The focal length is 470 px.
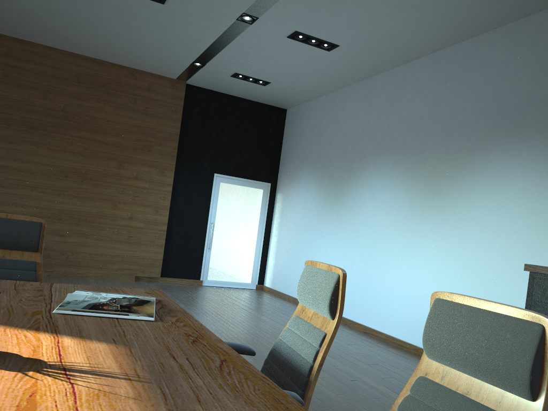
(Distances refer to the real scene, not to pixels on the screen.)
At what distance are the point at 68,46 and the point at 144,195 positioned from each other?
2.67 meters

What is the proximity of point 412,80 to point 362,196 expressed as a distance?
1728 millimetres

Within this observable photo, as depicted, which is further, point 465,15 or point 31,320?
point 465,15

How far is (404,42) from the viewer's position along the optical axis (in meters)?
5.78

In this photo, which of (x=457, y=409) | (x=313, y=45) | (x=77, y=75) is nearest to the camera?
(x=457, y=409)

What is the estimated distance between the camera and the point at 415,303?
5720 mm

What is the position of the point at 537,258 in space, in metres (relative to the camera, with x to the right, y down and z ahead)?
(2.43, 0.29, 4.38)

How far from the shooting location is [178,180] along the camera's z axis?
880 cm

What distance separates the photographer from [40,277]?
284cm

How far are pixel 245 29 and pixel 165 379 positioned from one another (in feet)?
18.3

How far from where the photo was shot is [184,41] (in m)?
6.70

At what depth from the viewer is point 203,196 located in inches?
355

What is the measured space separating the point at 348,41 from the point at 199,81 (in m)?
3.42

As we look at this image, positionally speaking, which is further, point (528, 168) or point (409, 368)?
point (409, 368)

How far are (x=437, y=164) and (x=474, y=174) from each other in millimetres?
593

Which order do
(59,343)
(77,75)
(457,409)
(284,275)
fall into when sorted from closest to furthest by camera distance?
(457,409) < (59,343) < (77,75) < (284,275)

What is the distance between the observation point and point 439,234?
18.0 feet

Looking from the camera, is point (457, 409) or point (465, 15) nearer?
point (457, 409)

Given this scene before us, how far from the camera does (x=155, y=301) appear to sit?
2.42 meters

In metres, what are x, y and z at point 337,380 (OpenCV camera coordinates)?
(0.56, 1.34, 4.15)

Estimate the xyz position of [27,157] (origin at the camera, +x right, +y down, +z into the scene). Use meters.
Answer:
(-3.98, -1.13, 7.64)

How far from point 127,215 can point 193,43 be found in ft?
10.6

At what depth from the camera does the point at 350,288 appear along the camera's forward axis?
696 centimetres
